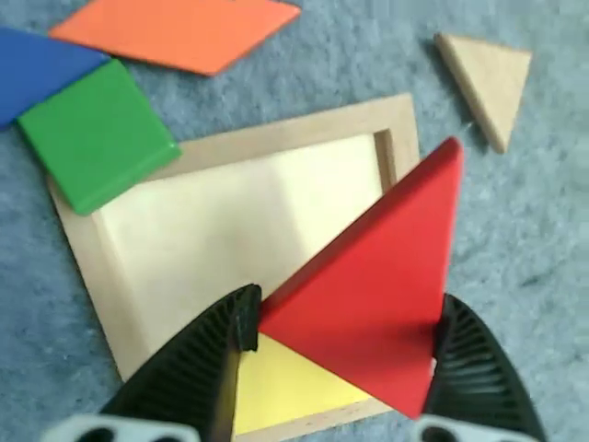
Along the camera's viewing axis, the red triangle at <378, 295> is 10 centimetres out.
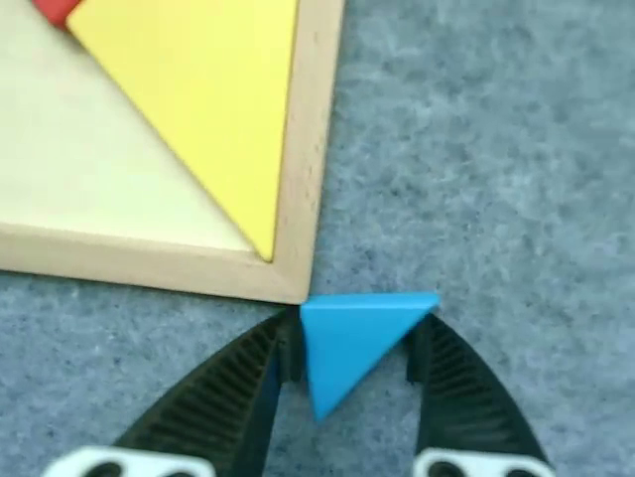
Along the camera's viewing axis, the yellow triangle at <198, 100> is 10 centimetres out.
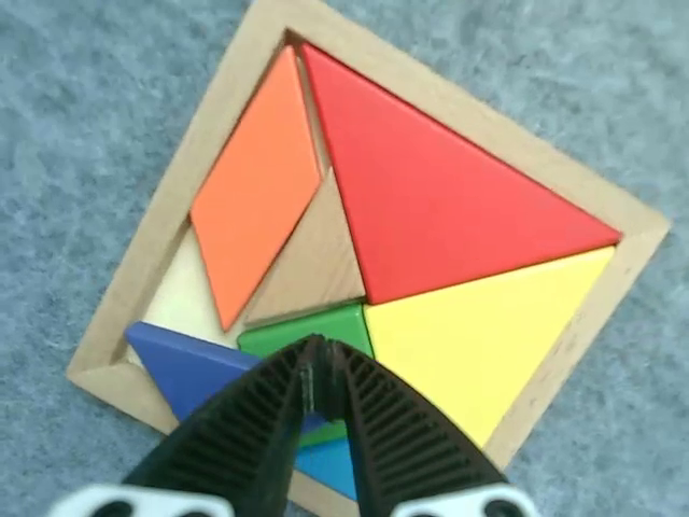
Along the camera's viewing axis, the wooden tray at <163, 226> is 13 centimetres out.
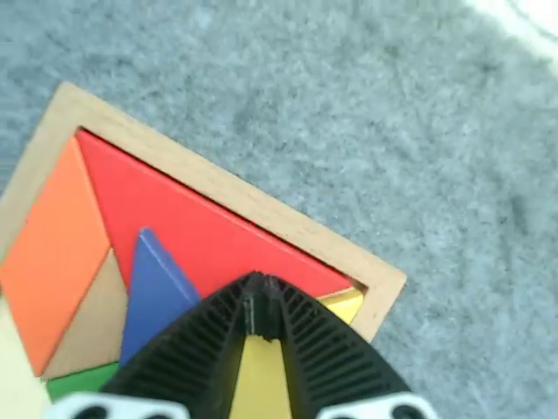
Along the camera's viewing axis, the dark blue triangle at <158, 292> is 11 centimetres out.
